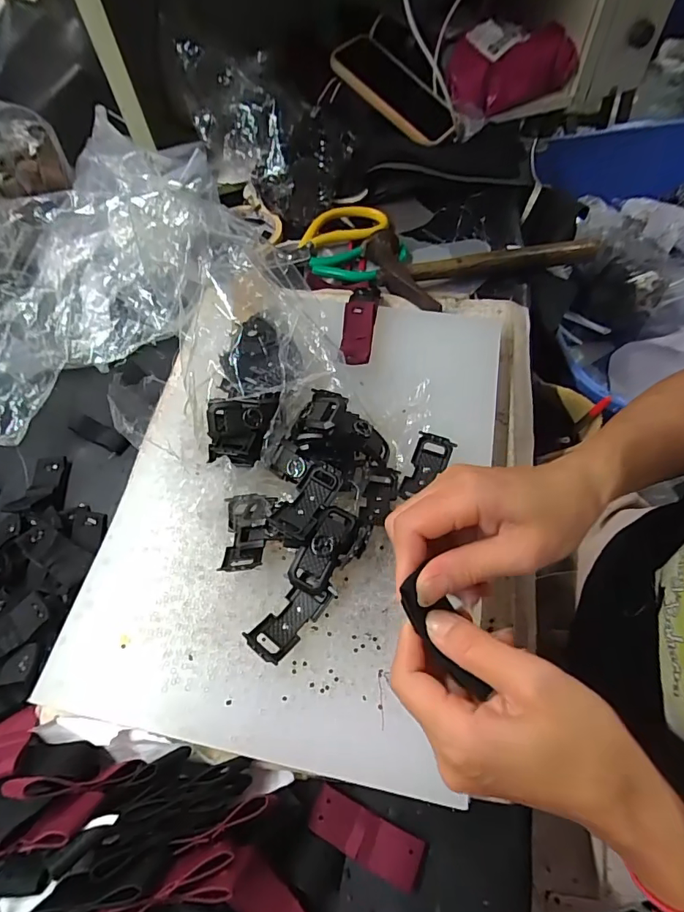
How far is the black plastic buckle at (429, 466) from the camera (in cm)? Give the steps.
Endpoints: (432, 433), (405, 499)
Actual size ~ 5.1 cm
Size in pixels = sqrt((432 - 405)**2 + (499 - 433)**2) = 71 px
Focal length ~ 470 px
Depth = focal length * actual size / size in pixels = 470 * 5.1 / 71 = 33.8 cm
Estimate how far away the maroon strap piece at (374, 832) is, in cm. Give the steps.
Endpoints: (313, 806), (420, 871)
Actual size ~ 7.4 cm
Size in pixels = sqrt((420 - 313)**2 + (871 - 806)**2) = 125 px
Depth = focal length * actual size / size in pixels = 470 * 7.4 / 125 = 27.8 cm
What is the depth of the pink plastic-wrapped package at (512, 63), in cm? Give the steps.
Endpoints: (446, 67), (578, 67)
Actual size ~ 16.7 cm
Size in pixels = 578 - 446 = 132 px
Depth = focal length * actual size / size in pixels = 470 * 16.7 / 132 = 59.5 cm
